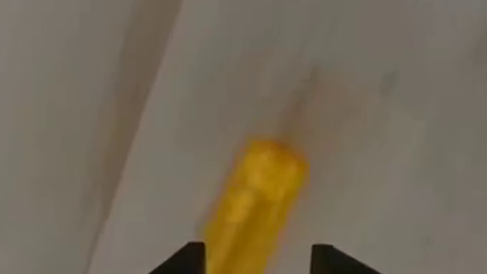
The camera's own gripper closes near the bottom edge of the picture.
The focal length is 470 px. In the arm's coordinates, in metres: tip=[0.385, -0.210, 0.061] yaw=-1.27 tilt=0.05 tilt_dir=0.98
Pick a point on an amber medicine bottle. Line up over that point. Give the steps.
Amber medicine bottle: pixel (254, 216)
Spot straight below the gripper: (255, 188)
Error right in the picture ≈ 0.000 m
Error up in the picture ≈ -0.011 m
Picture right, in the arm's axes = (cos(yaw), sin(yaw)) = (cos(-1.27), sin(-1.27)) = (0.296, -0.955)
Picture up, in the arm's axes = (-sin(yaw), cos(yaw)) = (0.955, 0.296)
Move = error right × picture right + error up × picture up = 0.000 × (0.296, -0.955) + (-0.011) × (0.955, 0.296) = (-0.011, -0.003) m
Target = tip + move = (0.385, -0.210) + (-0.011, -0.003) = (0.374, -0.213) m
Length of the move = √((-0.011)² + (-0.003)²) = 0.011 m
Lined up to begin with (within 0.02 m)? 0.011 < 0.02, so yes
